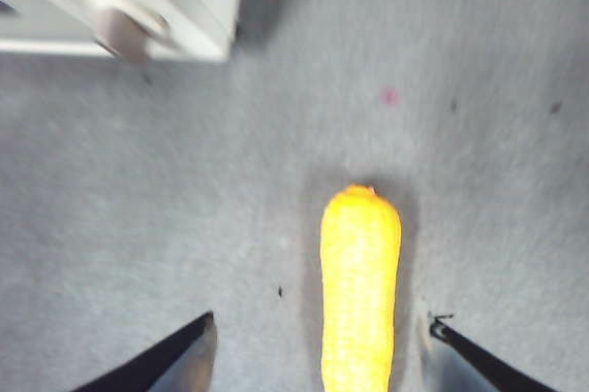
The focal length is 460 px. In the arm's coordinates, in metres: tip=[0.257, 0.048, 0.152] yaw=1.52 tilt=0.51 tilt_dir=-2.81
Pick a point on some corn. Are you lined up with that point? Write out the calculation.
Corn: pixel (360, 309)
Spot straight below the gripper: (361, 306)
Error right in the picture ~ 0.000 m
Error up in the picture ~ -0.001 m
Picture right, in the arm's axes = (cos(yaw), sin(yaw)) = (cos(1.52), sin(1.52)) = (0.051, 0.999)
Picture up, in the arm's axes = (-sin(yaw), cos(yaw)) = (-0.999, 0.051)
Move = error right * picture right + error up * picture up = 0.000 * (0.051, 0.999) + (-0.001) * (-0.999, 0.051) = (0.001, 0.000) m
Goal = tip + move = (0.257, 0.048) + (0.001, 0.000) = (0.258, 0.048) m
Distance to move = sqrt(0.001**2 + 0.000**2) = 0.001 m
Lined up (within 0.02 m)? 0.001 < 0.02, so yes
